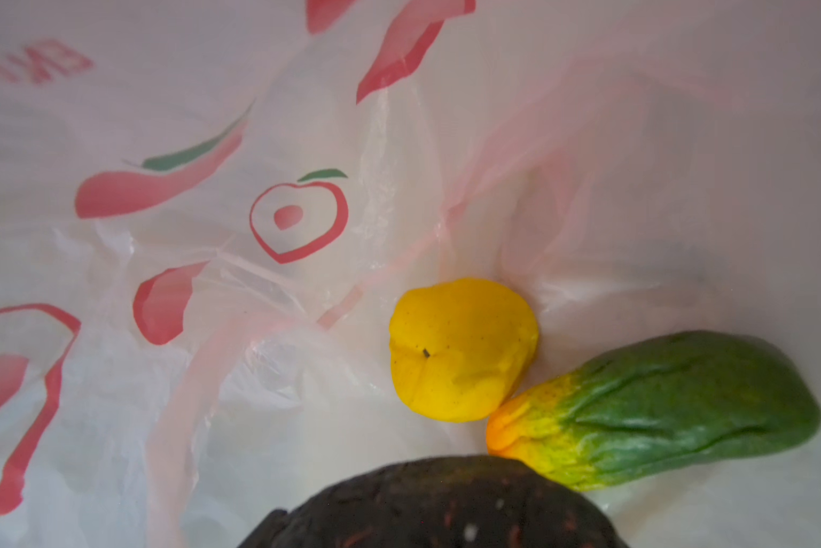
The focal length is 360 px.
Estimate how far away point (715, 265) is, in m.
0.14
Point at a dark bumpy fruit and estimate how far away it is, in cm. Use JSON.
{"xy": [444, 527], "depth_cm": 6.9}
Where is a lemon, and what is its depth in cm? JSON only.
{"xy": [461, 349], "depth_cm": 17.4}
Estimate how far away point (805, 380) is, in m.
0.12
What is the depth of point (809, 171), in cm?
12.4
